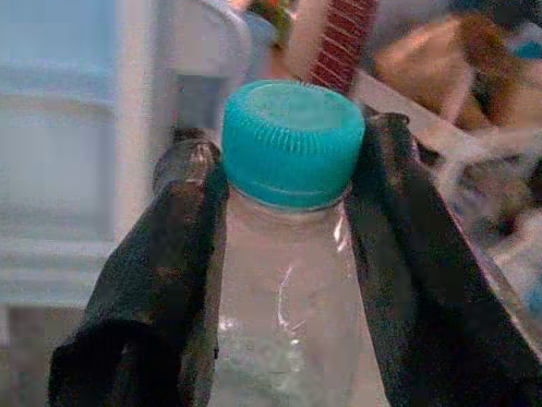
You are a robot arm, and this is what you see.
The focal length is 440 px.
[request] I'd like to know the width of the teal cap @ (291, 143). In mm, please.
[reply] 27 mm
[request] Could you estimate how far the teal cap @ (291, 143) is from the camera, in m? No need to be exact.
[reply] 0.08 m
